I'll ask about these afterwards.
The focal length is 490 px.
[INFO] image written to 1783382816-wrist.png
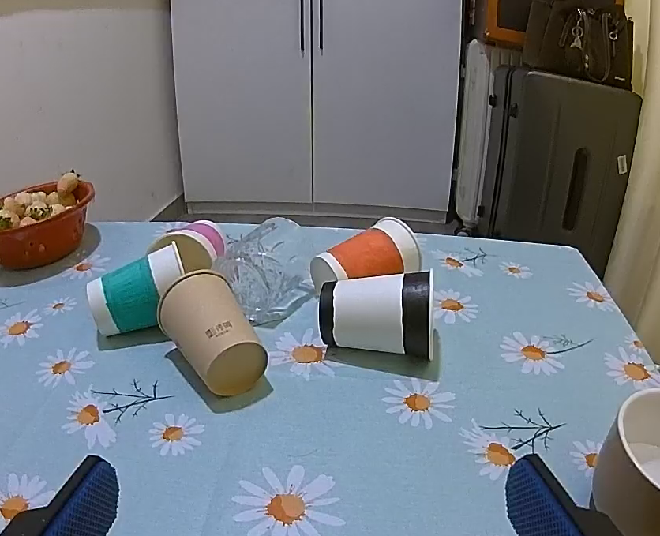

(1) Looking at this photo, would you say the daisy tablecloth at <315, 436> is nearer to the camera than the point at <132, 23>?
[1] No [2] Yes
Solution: 2
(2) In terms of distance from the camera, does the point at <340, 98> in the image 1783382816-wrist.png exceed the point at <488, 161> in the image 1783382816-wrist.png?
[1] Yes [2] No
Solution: 1
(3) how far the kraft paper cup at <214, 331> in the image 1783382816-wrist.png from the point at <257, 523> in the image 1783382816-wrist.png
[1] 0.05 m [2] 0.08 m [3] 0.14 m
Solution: 3
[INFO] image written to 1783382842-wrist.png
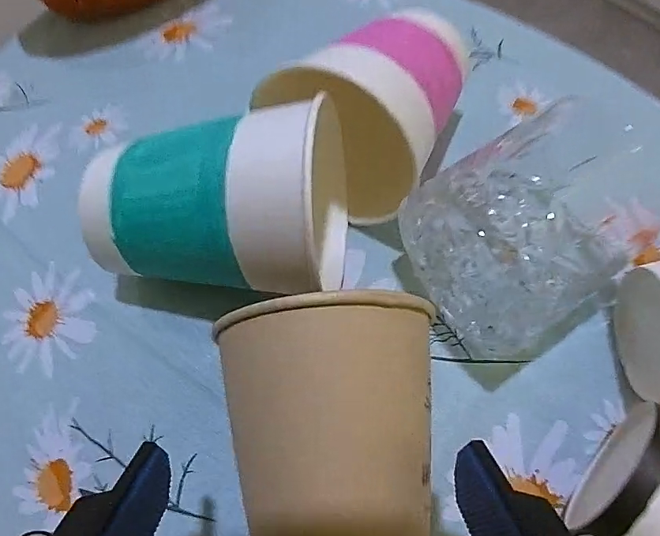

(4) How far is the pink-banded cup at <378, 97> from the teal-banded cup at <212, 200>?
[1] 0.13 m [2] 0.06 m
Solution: 2
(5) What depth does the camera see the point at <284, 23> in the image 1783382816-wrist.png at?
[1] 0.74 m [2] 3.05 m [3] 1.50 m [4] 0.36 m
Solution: 3
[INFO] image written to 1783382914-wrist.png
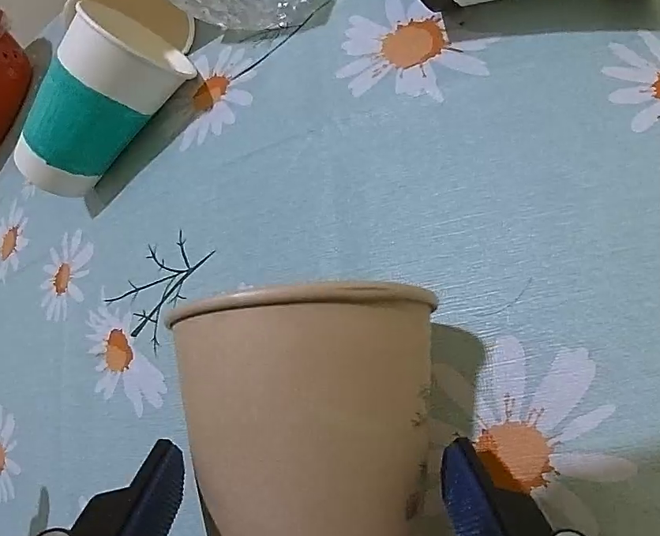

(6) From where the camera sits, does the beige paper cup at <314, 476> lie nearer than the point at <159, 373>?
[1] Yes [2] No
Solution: 1
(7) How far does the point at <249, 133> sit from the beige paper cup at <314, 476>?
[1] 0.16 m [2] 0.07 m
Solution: 1
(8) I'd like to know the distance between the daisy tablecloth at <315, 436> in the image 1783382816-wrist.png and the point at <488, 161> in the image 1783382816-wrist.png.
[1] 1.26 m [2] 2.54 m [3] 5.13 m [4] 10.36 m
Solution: 1
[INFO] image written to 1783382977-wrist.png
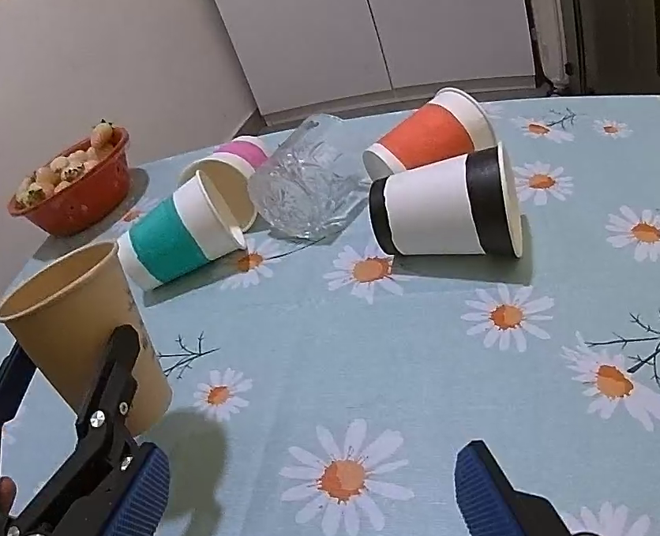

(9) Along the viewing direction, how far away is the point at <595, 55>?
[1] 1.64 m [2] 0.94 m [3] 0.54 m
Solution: 2
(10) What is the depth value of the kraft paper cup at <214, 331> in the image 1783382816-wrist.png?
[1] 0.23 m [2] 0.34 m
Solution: 2
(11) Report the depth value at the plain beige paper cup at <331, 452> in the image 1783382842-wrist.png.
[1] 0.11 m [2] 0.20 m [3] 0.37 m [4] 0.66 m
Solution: 1
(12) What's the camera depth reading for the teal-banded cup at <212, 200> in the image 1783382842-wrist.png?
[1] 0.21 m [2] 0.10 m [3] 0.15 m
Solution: 3
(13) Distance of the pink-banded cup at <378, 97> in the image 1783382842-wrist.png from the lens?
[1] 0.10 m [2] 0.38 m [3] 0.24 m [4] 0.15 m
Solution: 4
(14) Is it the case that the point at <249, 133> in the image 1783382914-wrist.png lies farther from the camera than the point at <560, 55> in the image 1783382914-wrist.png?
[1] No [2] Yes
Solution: 2
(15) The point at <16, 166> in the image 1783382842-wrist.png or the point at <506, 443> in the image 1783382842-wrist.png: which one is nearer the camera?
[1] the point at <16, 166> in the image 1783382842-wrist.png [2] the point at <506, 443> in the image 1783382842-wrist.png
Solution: 2
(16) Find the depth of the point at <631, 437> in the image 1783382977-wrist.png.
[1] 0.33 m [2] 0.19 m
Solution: 2
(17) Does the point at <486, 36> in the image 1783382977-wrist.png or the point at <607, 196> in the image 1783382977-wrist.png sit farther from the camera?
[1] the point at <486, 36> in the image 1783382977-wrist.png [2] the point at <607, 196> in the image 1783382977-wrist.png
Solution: 1
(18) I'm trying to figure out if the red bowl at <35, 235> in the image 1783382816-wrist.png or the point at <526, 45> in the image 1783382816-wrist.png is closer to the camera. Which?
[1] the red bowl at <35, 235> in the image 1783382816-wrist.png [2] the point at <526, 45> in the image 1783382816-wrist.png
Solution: 1
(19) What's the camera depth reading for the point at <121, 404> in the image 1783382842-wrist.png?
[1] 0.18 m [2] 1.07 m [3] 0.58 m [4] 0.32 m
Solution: 1
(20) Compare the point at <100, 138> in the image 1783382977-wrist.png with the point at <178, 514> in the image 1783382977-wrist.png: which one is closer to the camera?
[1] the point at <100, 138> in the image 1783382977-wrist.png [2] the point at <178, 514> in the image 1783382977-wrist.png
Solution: 2
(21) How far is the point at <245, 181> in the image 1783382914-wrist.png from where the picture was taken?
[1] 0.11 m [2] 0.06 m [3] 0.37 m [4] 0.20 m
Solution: 4
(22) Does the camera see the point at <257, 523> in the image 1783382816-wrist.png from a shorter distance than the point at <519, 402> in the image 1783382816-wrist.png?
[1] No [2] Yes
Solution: 2
